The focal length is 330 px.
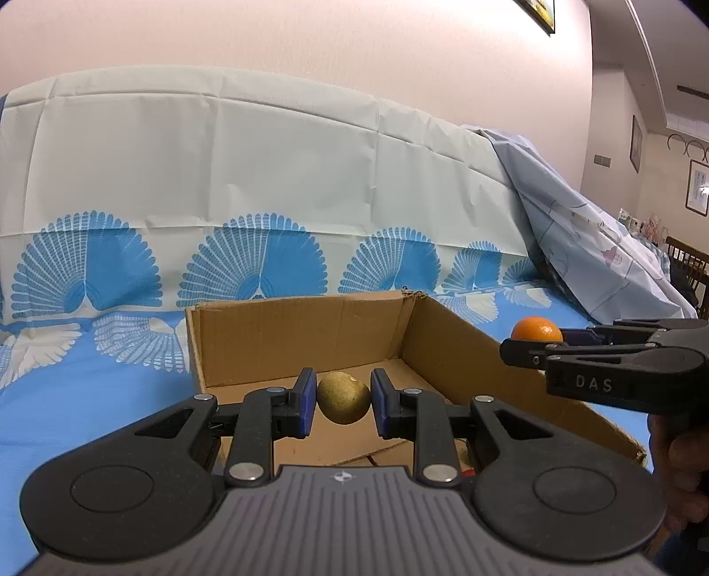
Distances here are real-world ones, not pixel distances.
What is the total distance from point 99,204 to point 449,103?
94.1cm

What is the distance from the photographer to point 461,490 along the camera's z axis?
0.181 feet

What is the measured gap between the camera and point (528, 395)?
28.3cm

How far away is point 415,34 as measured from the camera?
2.300 feet

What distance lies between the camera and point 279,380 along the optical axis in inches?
14.58

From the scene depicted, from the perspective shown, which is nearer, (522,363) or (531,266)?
(522,363)

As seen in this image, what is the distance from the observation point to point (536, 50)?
3.186 feet

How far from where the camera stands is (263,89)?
0.476 meters

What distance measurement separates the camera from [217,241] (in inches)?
19.21

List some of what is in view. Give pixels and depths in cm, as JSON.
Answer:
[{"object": "light blue sheet", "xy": [590, 247], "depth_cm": 77.6}, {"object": "open cardboard box", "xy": [301, 328], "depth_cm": 35.7}, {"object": "orange", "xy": [536, 330], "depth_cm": 20.1}, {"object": "pale cloth", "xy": [266, 177], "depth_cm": 51.5}, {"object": "small brownish-green round fruit", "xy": [344, 398], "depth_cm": 13.3}]

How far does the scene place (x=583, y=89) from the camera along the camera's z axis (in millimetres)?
1276

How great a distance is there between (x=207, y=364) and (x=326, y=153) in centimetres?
42.6

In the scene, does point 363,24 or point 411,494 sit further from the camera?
point 363,24

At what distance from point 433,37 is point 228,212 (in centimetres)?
81.4

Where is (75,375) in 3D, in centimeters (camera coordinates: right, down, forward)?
(-34.8, 10.2, 31.1)

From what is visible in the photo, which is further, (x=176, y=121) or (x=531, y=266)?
(x=531, y=266)

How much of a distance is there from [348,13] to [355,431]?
88.9 cm

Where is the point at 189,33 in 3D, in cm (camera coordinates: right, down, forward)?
(-32.0, -54.1, 45.6)
